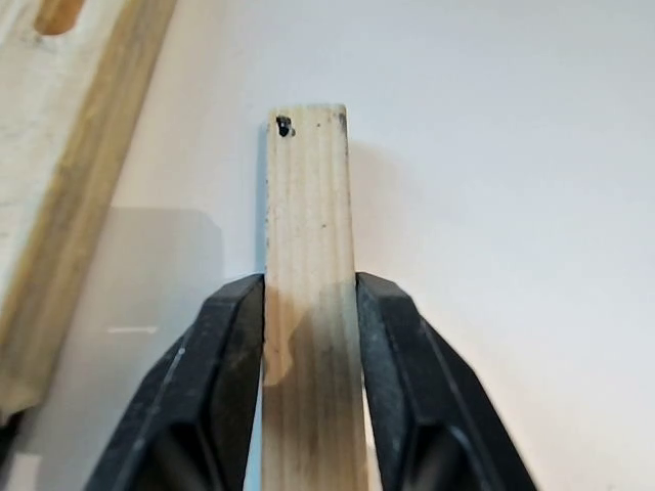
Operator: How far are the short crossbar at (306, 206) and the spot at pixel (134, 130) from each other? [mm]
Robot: About 75 mm
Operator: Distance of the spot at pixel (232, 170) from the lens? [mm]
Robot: About 119 mm
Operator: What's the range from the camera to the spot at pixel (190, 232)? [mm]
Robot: About 113 mm
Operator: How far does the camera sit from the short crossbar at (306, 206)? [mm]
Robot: About 99 mm
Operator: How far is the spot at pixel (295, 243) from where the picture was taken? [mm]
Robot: About 96 mm
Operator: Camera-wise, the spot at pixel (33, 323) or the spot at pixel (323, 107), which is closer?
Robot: The spot at pixel (33, 323)
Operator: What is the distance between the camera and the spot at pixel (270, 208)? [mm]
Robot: About 99 mm
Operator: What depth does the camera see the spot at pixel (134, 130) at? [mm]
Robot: About 117 mm
